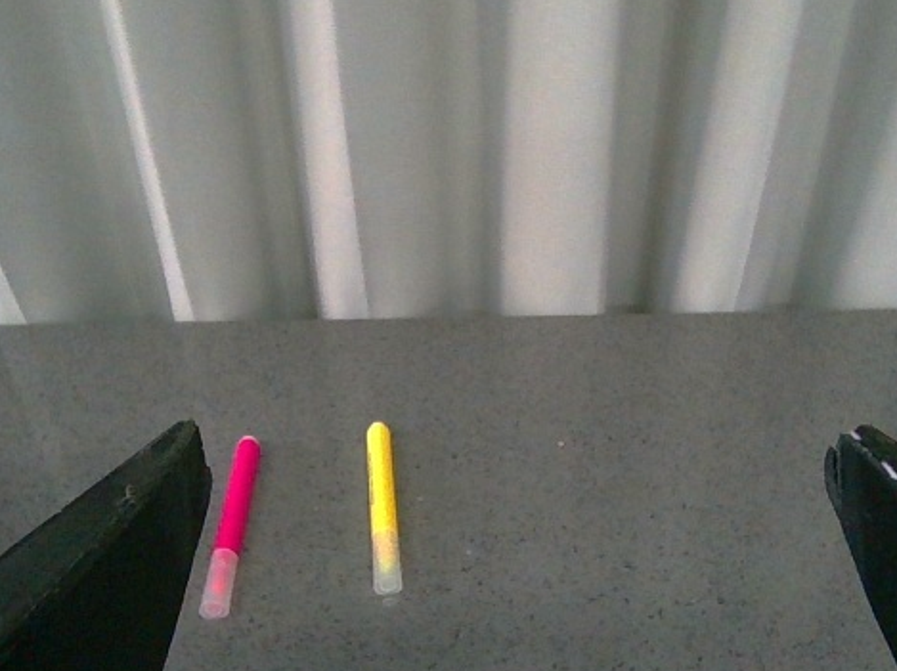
Query: How far would my fingertips travel in a straight line to get to the pink pen @ (228, 543)?
1: 18.6 centimetres
2: 38.4 centimetres
Result: 2
